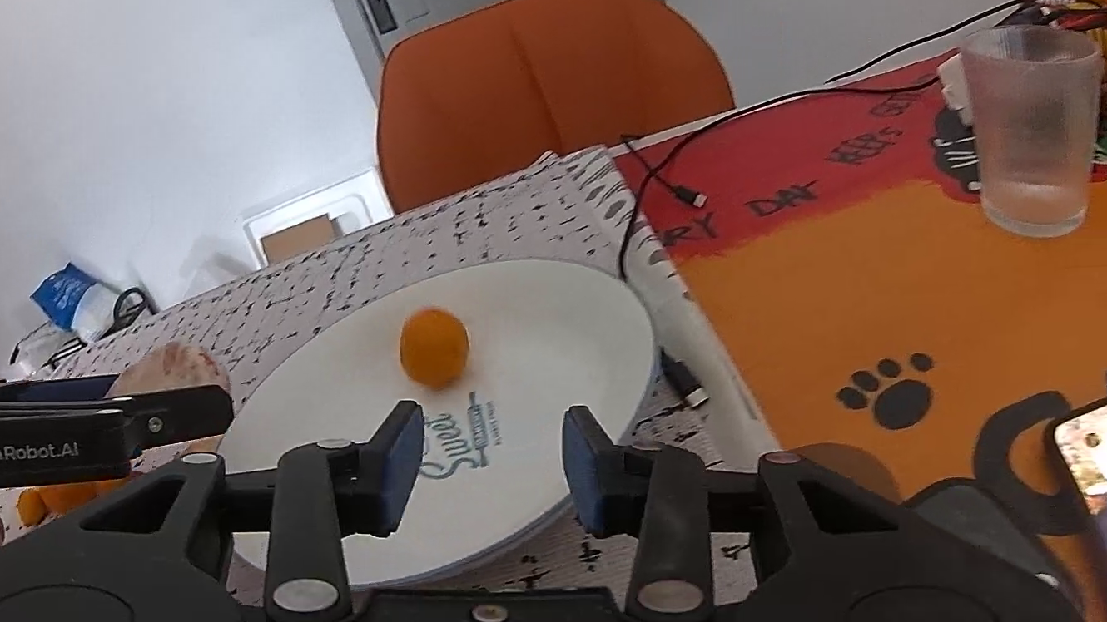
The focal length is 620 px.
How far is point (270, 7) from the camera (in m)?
1.601
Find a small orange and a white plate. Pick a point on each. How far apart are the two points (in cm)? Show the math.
Small orange: at (432, 348), depth ≈ 29.7 cm
White plate: at (557, 333), depth ≈ 29.5 cm
Offset across the image ≈ 6.0 cm
Depth offset = 29.7 − 29.5 = 0.2 cm
Total distance = √(offset across the image² + depth offset²) = √(6.0² + 0.2²) = 6.0 cm
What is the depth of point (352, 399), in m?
0.316
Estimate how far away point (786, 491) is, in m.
0.076
